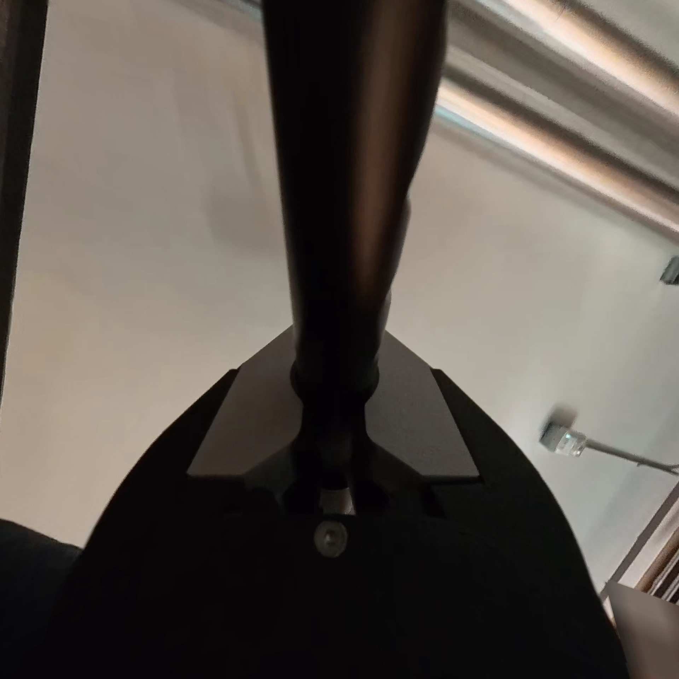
the spot at pixel [5, 371] camera range - 0.866m.
direct distance the spot at pixel [604, 483]–the spot at pixel [513, 208] - 1.382m.
camera range to the spot at pixel [604, 483] - 1.359m.
sensor-to-spot at pixel [408, 575] distance - 0.046m.
deeper object, the spot at pixel [661, 522] vs the spot at pixel [513, 208] - The spot at pixel [661, 522].
range the spot at pixel [461, 198] to the spot at pixel [444, 430] - 1.024m.
farther from lens, the spot at pixel [461, 198] or the spot at pixel [444, 430] - The spot at pixel [461, 198].
